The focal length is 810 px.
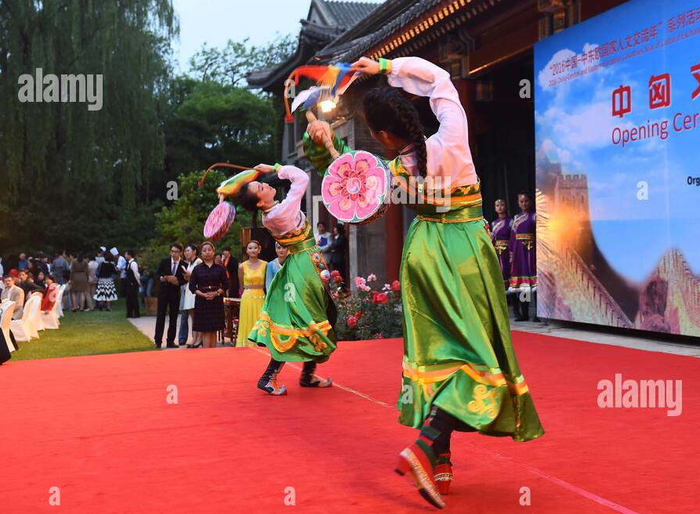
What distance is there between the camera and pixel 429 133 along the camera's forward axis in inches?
581

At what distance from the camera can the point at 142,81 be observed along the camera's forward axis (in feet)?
60.8

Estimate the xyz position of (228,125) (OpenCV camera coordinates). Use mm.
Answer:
(-4471, -4862, 30202)

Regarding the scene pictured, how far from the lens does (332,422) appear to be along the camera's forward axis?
188 inches

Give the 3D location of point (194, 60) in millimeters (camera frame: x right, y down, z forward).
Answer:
(-7511, -9500, 39491)

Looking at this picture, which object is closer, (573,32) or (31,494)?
(31,494)

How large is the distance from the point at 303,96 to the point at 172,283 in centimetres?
779

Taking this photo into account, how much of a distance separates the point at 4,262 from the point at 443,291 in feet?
79.9

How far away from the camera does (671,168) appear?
760 cm

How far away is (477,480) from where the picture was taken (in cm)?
342

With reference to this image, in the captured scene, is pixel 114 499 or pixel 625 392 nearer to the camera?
pixel 114 499

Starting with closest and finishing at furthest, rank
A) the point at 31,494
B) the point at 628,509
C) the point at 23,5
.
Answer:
the point at 628,509, the point at 31,494, the point at 23,5

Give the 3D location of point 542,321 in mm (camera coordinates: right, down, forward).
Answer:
(2526, 848, 10499)

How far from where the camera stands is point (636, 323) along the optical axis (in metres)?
8.27

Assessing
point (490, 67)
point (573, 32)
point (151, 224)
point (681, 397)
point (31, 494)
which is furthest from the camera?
point (151, 224)

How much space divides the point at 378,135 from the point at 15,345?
917cm

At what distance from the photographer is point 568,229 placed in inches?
369

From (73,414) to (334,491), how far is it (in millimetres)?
2638

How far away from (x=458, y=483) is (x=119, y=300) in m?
21.8

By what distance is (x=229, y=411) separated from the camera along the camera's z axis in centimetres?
522

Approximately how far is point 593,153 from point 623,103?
72 centimetres

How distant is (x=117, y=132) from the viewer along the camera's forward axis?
18621 mm

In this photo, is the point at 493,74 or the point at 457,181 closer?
the point at 457,181
